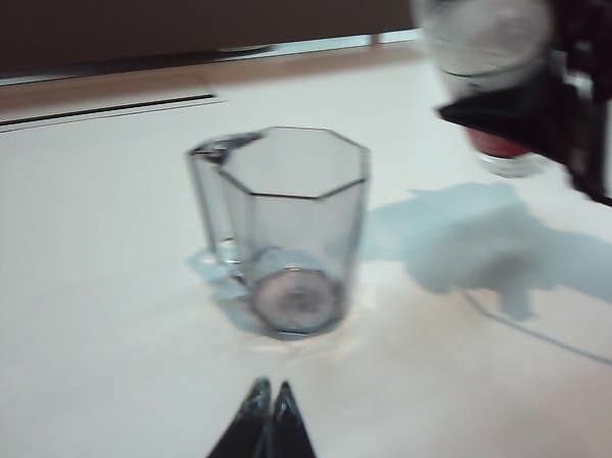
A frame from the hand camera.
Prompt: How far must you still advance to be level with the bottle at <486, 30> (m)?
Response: 0.184 meters

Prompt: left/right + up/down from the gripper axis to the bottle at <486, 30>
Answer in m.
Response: right by 0.091 meters; up by 0.047 meters

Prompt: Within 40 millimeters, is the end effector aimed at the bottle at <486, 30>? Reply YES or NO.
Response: NO

